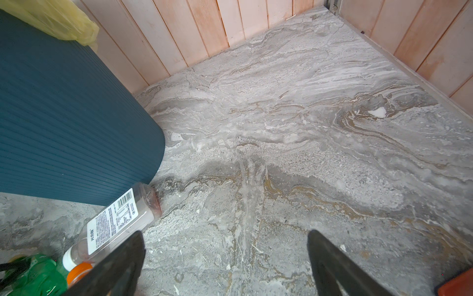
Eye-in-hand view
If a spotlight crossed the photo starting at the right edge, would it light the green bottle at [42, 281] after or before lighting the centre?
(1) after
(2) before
1
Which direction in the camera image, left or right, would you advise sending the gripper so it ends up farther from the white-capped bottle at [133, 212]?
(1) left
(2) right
2
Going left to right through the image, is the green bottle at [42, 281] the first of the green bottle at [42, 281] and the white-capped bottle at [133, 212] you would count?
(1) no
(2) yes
2
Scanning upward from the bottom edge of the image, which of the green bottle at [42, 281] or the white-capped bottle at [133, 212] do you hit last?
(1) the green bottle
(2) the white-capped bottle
2
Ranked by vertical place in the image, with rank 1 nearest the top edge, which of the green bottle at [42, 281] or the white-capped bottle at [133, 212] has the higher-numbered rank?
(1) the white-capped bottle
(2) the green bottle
2
